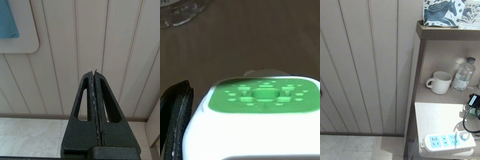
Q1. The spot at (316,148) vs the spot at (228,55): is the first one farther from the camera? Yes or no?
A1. No.

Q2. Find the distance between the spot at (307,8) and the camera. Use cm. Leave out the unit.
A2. 21.8

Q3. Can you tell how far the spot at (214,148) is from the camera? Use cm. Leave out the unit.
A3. 7.6

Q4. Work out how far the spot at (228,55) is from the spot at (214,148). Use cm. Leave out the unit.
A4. 13.4

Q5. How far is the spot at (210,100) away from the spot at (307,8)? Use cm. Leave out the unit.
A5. 14.9

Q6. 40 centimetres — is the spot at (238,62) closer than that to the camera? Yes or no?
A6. Yes.

